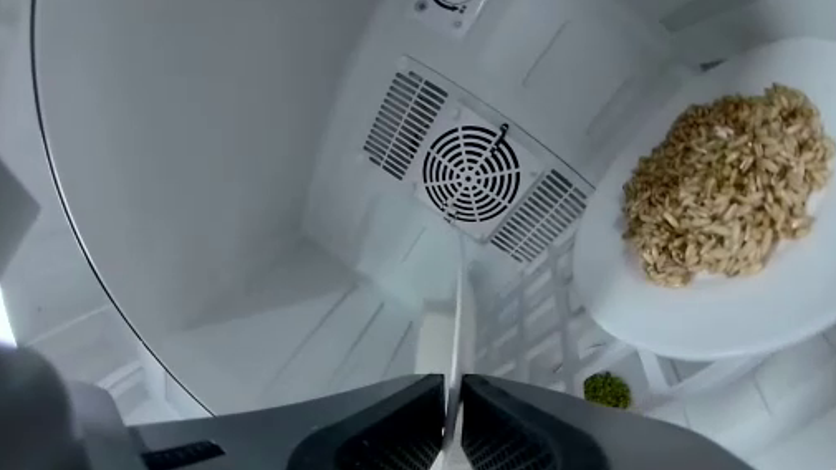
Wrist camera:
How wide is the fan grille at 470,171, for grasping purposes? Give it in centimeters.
8

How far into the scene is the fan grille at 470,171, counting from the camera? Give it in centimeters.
19

